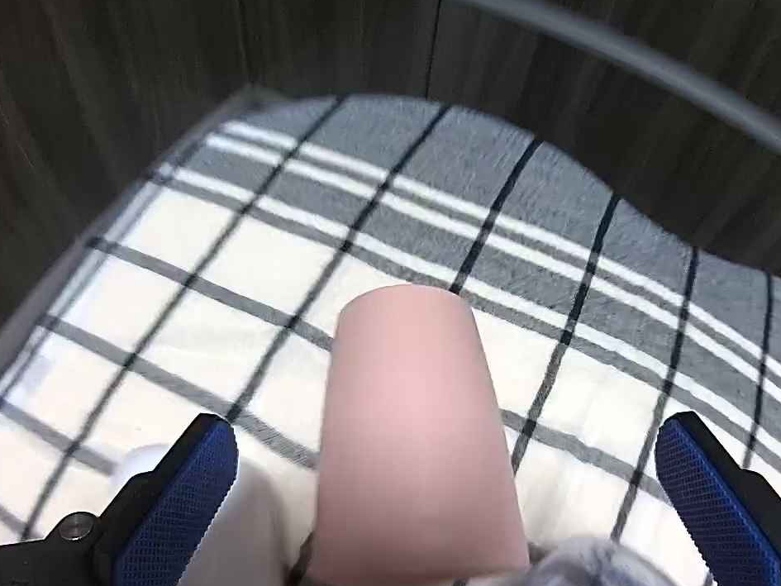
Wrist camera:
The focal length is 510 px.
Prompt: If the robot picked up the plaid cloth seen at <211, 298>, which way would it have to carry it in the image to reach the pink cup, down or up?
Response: down

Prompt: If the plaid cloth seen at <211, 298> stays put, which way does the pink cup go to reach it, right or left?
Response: left

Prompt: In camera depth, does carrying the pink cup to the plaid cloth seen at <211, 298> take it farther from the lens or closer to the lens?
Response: farther

